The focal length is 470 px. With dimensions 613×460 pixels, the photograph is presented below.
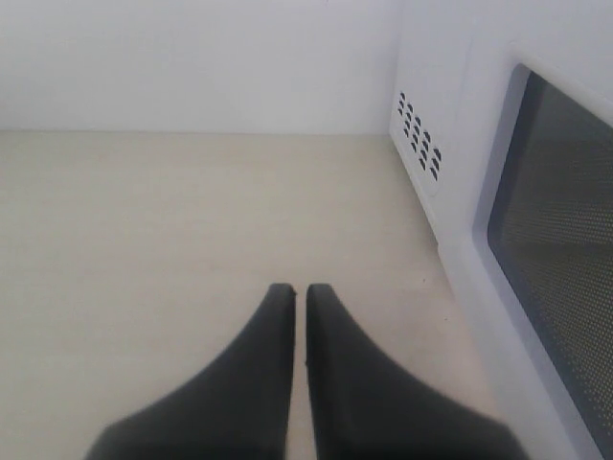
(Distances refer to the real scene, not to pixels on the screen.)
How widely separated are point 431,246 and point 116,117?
0.452 meters

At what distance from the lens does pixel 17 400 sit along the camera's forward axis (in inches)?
12.31

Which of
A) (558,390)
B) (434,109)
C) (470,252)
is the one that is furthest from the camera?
(434,109)

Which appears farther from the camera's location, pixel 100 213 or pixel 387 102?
pixel 387 102

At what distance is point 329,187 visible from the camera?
54.9 cm

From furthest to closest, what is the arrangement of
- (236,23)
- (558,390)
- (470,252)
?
(236,23)
(470,252)
(558,390)

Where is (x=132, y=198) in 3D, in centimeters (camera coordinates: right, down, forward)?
(-19.0, -1.1, 52.4)

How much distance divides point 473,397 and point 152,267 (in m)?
0.281

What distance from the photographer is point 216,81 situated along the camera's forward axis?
2.015ft

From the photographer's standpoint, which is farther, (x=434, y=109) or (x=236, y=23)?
(x=236, y=23)

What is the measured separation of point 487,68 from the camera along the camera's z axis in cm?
33.3

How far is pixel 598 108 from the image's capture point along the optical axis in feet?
0.727

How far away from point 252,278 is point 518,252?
21.6cm

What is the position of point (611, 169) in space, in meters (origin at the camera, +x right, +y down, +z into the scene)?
(0.143, -0.019, 0.223)

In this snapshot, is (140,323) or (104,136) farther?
(104,136)

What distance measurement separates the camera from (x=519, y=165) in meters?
0.306

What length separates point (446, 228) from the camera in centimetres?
41.3

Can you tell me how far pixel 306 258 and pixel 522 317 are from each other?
20.0 centimetres

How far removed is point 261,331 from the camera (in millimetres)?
90

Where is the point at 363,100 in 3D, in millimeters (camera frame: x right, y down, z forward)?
(78, -145, 629)

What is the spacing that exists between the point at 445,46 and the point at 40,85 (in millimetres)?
509

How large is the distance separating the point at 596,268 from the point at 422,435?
22.1cm

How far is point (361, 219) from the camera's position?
49.3 centimetres
